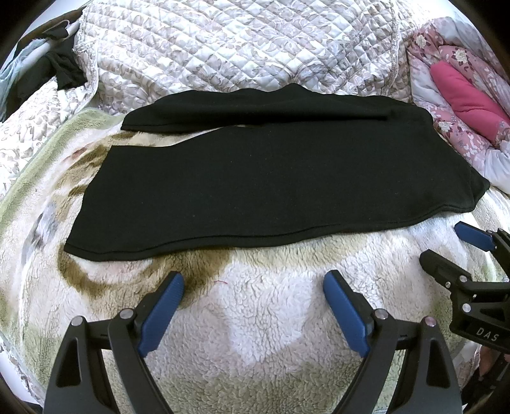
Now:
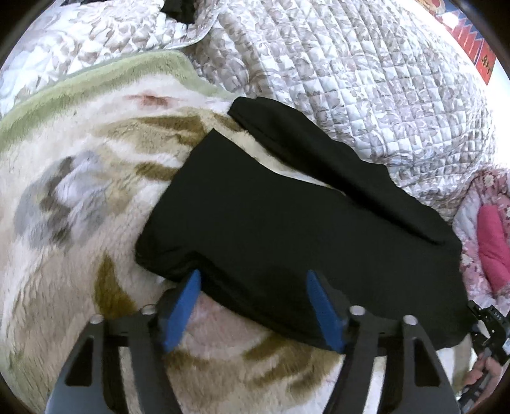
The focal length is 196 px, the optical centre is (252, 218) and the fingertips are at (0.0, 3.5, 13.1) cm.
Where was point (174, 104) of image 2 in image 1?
[89, 146]
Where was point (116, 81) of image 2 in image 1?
[52, 156]
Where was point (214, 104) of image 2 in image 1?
[112, 129]
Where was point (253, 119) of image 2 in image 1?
[139, 122]
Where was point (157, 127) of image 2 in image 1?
[78, 167]
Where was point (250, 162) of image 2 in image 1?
[145, 151]
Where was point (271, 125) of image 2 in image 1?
[153, 116]
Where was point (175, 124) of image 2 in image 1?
[88, 158]
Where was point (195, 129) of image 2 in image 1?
[101, 153]
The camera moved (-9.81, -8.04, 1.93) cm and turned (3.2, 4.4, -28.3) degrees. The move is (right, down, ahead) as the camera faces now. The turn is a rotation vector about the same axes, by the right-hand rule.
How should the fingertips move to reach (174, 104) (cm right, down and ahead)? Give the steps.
In image 1: (89, 146)
Lens distortion: too large to triangulate
Estimated depth: about 18.0 cm
Right of the camera: about -8.7 cm
Down from the camera: about -12.8 cm
Offset = (right, down, depth) - fingertips = (-8.7, -12.8, 18.0) - (0.0, 3.5, 13.1) = (-8.7, -16.3, 4.9) cm
Is that point where the fingertips would close? no
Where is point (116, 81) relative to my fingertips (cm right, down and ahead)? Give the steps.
In image 1: (52, 156)
Lens distortion: too large to triangulate
Estimated depth: about 15.0 cm
Right of the camera: about -16.6 cm
Down from the camera: about -16.9 cm
Offset = (right, down, depth) - fingertips = (-16.6, -16.9, 15.0) - (0.0, 3.5, 13.1) = (-16.6, -20.4, 1.9) cm
Is that point where the fingertips would close? no
